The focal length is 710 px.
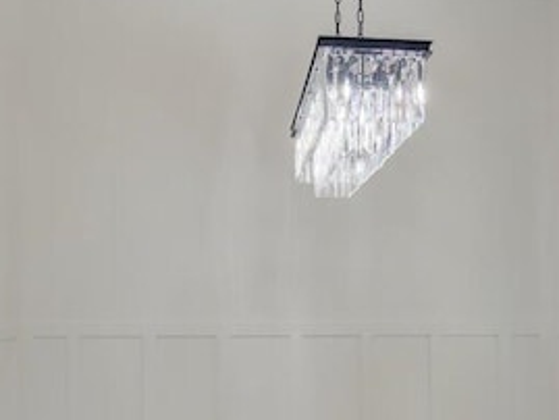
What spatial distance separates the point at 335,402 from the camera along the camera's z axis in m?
4.13

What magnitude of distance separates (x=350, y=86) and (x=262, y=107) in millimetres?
2015

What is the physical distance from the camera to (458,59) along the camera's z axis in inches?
177

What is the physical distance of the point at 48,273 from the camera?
415 centimetres

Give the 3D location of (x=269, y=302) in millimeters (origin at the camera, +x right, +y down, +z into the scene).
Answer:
(-60, 558, 4210)

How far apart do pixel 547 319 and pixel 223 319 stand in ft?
6.49

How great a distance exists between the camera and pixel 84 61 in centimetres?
436

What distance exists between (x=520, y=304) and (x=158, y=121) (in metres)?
2.46

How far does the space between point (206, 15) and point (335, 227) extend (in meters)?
1.47

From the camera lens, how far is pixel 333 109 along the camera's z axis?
241 centimetres

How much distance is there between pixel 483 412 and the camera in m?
4.16

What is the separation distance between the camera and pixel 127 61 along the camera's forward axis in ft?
14.3

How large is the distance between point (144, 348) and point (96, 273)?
515 millimetres

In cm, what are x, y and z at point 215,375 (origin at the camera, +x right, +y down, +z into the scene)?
(-38, 98, 411)

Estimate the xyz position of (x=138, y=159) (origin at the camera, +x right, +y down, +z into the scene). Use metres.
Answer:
(-0.82, -0.28, 4.28)

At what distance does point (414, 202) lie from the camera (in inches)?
171

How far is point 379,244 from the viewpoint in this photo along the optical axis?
430cm

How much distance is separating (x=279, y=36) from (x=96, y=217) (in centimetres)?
153
